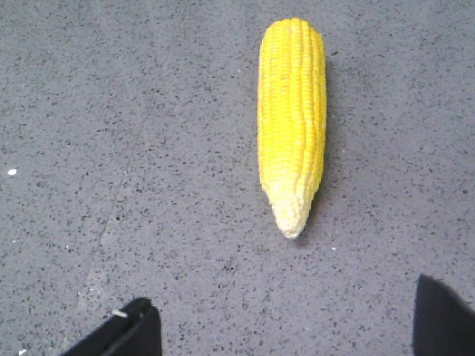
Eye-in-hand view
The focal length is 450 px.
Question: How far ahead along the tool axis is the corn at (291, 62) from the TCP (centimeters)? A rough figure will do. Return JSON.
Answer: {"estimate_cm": 23}

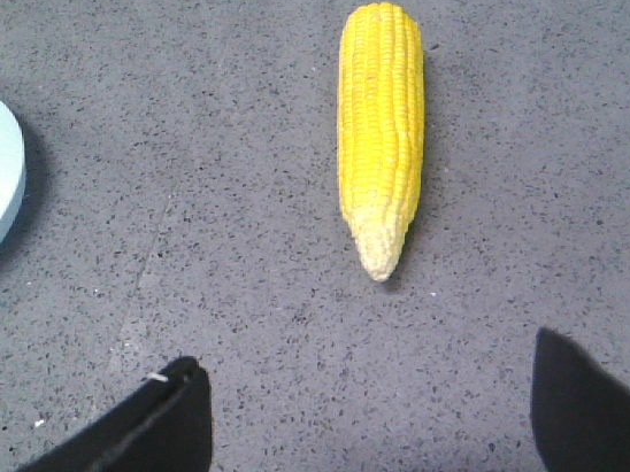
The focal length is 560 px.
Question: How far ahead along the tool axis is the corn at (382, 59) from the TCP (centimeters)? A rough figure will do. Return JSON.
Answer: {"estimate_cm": 23}

